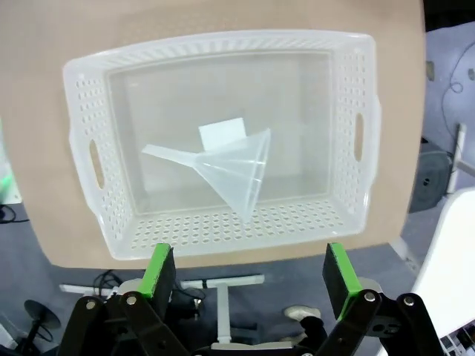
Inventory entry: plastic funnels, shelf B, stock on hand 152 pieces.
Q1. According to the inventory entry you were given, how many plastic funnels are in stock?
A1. 152 pieces

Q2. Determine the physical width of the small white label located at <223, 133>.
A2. 1 in.

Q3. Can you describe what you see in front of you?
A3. I'm looking down at a white plastic basket with perforated sides, holding a translucent funnel and a small white square piece. The basket rests on a tan surface, and the tips of my green and black gripper are at the bottom of the view. Beyond the surface there is a grey floor with some cables and other equipment.

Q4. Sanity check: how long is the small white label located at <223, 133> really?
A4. 2 in.

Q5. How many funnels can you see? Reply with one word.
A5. One

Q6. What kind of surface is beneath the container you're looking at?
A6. A tan tabletop

